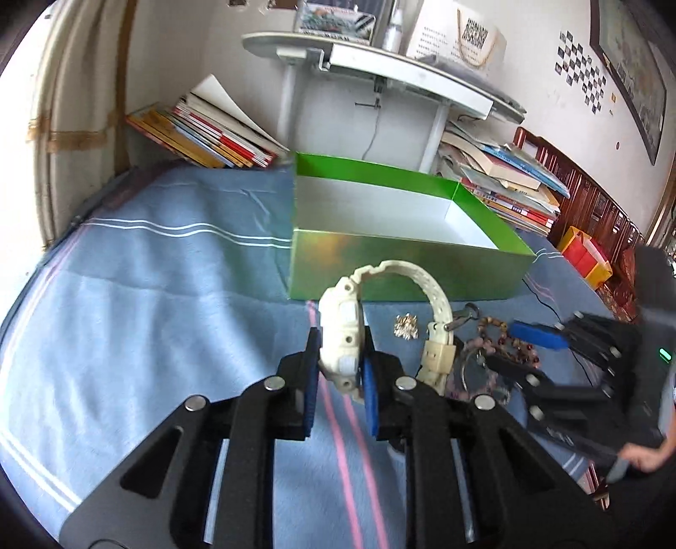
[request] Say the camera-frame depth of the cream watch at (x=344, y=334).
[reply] 3.8 in
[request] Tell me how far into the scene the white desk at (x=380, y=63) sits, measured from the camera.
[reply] 9.6 in
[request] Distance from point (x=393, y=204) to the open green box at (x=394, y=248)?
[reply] 8.0 in
